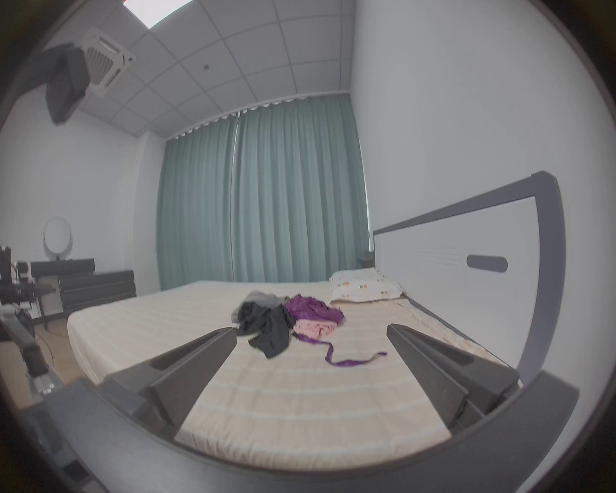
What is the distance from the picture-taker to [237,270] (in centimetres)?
204.8

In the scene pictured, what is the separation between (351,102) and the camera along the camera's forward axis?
1.83 m

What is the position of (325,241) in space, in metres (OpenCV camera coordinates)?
(0.209, -0.060, 1.933)

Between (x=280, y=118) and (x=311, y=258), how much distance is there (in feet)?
6.52

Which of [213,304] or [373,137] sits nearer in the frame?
[213,304]

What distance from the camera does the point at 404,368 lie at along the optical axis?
0.34m

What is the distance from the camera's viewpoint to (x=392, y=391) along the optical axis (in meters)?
0.28

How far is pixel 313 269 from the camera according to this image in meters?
1.96

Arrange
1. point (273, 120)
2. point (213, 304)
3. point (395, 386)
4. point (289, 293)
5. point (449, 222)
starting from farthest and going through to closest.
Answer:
point (273, 120), point (289, 293), point (213, 304), point (449, 222), point (395, 386)

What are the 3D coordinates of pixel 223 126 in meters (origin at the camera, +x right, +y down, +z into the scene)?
(-1.323, -1.873, 2.077)

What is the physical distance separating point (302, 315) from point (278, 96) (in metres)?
2.77

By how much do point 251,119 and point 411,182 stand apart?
242.9 centimetres

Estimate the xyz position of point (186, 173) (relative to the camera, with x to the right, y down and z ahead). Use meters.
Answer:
(-1.952, -1.184, 2.176)

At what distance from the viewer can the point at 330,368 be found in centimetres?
39.7

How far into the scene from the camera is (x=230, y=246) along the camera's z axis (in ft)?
6.77

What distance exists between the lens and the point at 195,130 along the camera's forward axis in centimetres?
215.7

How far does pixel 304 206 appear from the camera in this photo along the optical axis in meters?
1.94

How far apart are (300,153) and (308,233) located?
1.02 metres

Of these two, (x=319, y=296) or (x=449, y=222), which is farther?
(x=319, y=296)

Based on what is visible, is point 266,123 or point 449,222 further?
point 266,123

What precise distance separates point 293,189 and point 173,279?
2.41 m

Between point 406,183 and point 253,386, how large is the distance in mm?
1082

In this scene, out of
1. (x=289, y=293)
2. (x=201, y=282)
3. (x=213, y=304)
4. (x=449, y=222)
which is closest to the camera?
(x=449, y=222)
